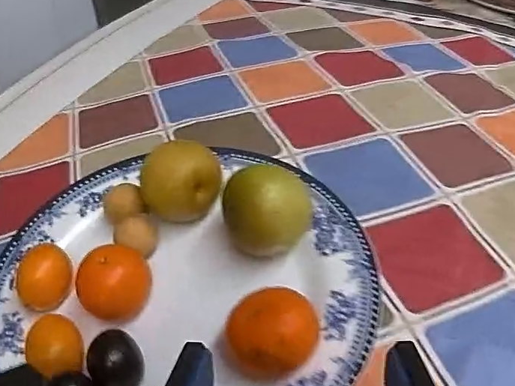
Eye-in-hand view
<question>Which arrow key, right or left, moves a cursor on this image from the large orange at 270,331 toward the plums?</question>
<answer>Left.</answer>
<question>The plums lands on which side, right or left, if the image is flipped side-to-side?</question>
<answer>Right.</answer>
